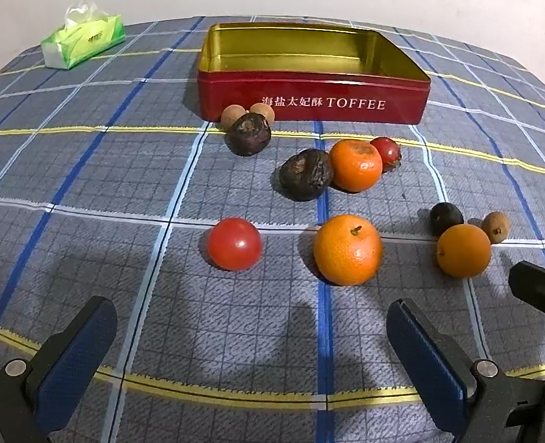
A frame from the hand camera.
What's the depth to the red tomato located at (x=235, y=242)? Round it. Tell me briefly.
About 17 cm.
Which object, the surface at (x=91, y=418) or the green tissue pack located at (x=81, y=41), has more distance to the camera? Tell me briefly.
Probably the green tissue pack located at (x=81, y=41).
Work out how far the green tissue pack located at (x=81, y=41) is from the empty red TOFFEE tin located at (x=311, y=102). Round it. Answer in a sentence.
It's about 40 cm.
